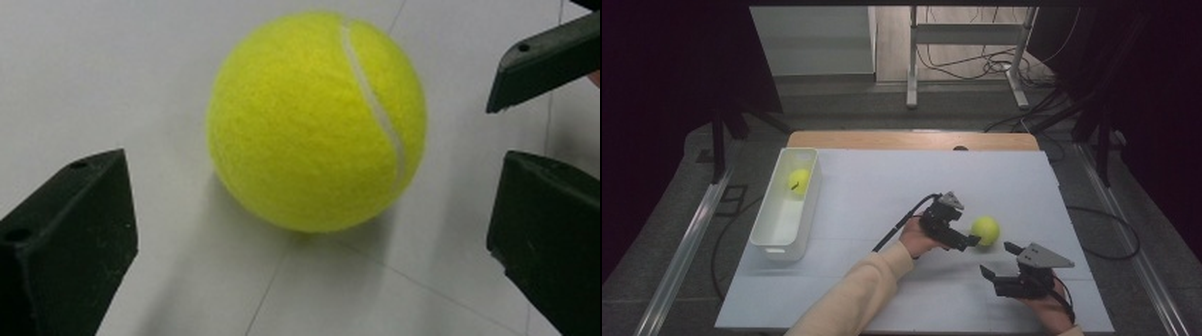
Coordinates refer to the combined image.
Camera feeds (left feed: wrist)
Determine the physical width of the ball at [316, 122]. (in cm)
My estimate is 6.1 centimeters.
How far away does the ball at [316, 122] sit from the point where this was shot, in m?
It's 0.111 meters away.
